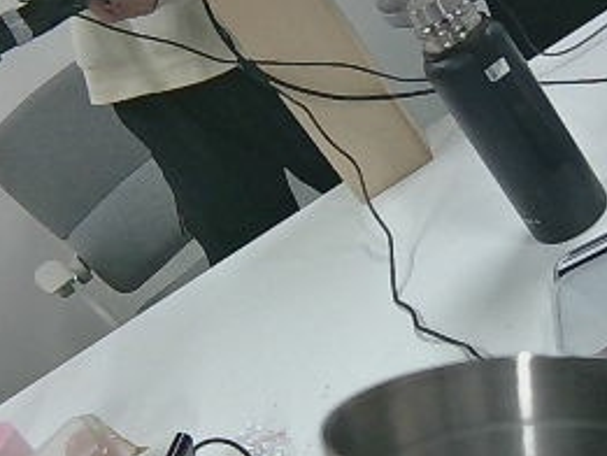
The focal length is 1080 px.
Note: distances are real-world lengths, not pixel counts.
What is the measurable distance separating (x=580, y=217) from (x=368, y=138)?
337 mm

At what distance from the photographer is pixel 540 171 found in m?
0.821

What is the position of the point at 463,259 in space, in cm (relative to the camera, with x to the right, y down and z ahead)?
(14.0, 2.8, 93.8)

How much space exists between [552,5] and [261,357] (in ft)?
2.324

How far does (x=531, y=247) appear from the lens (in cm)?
88.3

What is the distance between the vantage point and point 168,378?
1.124m

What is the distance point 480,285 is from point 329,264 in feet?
0.809

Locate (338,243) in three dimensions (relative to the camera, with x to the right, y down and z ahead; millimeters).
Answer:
(37, 16, 1132)

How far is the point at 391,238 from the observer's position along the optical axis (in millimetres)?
1020

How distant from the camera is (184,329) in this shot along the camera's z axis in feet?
3.922

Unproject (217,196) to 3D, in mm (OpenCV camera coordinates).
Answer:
(-141, -53, 1843)

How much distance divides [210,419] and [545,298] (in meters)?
0.346

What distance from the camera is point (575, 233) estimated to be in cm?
85.0

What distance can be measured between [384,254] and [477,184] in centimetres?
11.2

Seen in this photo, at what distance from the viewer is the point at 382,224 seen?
106.8 cm

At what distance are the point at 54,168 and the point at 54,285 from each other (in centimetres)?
25.3

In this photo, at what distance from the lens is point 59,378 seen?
1.312 meters

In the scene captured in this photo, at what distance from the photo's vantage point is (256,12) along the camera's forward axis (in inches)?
42.35
